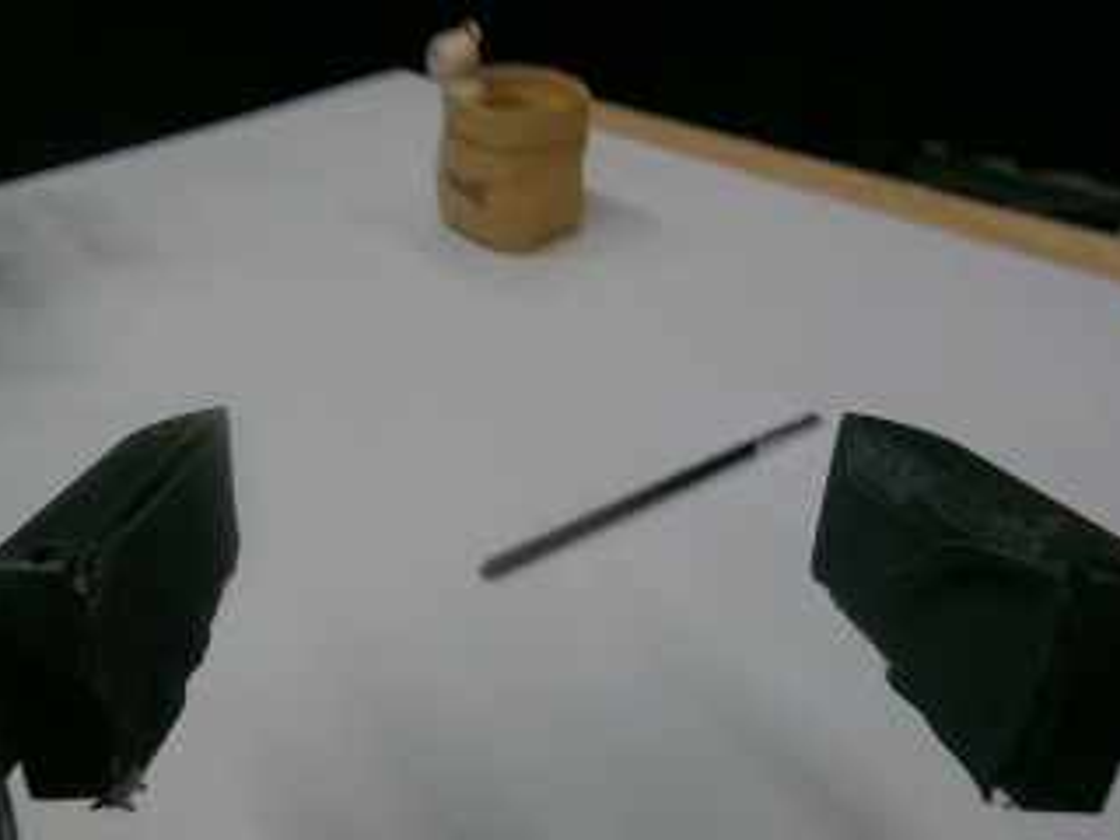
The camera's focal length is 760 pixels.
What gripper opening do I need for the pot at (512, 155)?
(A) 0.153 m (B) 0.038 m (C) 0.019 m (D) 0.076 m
(D)
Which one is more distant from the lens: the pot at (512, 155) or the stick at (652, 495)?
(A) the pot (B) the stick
(A)
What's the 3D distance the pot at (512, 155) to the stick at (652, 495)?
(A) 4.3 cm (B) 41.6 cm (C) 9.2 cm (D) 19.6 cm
(D)
